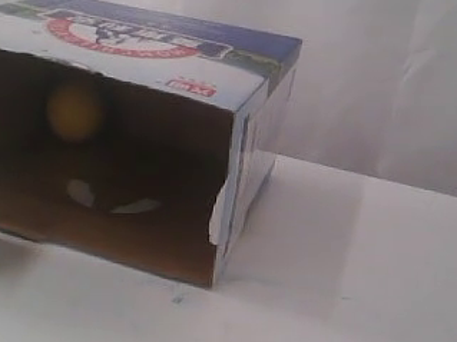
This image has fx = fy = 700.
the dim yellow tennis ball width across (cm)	5.1
